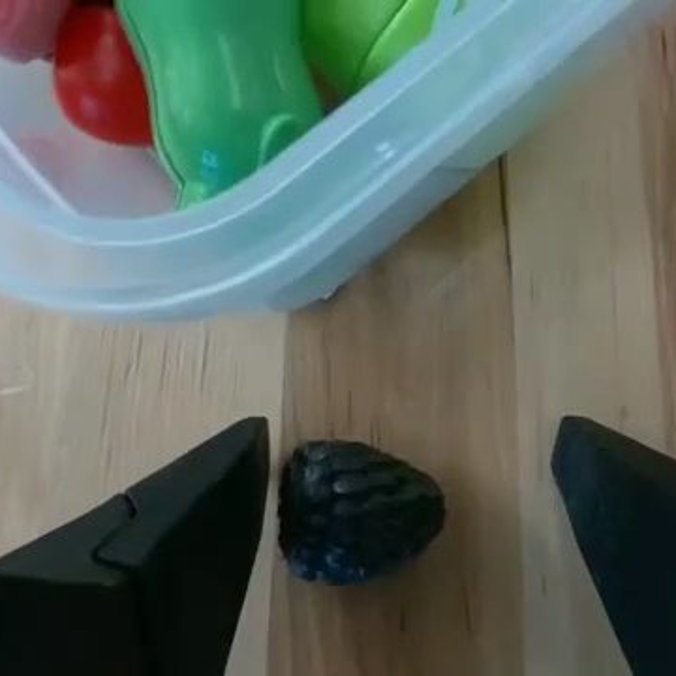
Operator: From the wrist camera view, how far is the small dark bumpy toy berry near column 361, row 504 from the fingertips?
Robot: about 2.2 cm
